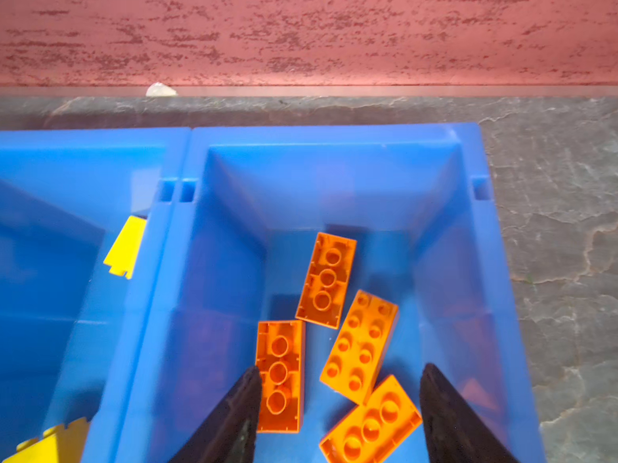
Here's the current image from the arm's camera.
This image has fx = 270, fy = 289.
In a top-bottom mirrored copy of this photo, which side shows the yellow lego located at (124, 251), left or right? Left
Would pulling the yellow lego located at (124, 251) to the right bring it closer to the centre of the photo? Yes
